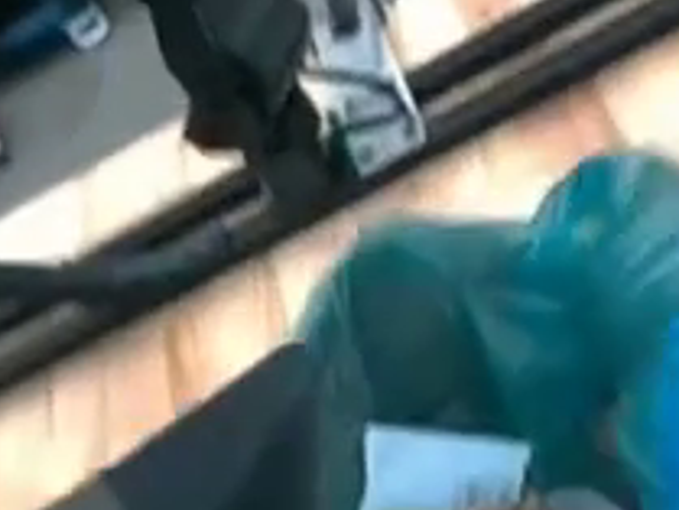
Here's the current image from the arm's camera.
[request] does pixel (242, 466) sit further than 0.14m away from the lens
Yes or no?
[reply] No.
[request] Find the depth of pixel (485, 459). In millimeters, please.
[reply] 319mm.
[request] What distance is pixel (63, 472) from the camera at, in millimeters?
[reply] 678mm.
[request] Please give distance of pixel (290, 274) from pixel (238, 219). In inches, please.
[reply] 2.4in.
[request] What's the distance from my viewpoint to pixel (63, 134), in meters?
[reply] 2.462m.
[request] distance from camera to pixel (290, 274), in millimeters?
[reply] 683mm.
